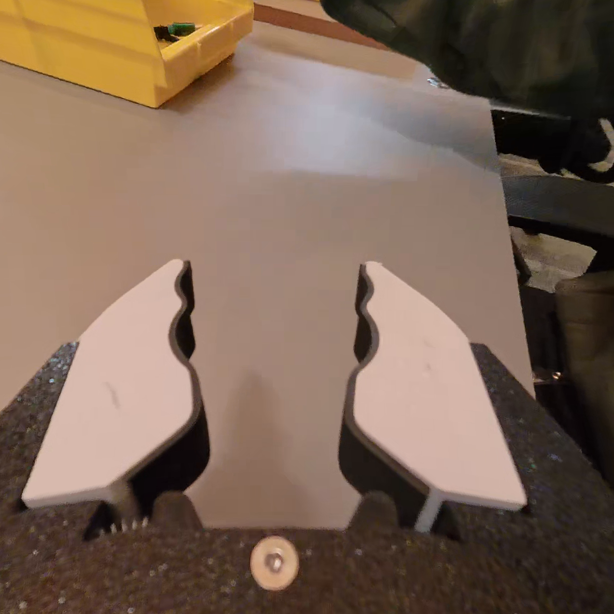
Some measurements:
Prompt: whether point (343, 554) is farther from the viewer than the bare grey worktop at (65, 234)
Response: no

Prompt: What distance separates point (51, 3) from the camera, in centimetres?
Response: 31.0 centimetres

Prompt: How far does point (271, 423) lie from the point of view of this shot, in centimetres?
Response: 19.9 centimetres

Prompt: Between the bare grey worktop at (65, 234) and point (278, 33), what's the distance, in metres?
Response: 0.478 metres

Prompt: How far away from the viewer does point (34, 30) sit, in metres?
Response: 0.336 metres

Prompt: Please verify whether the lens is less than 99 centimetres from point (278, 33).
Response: yes

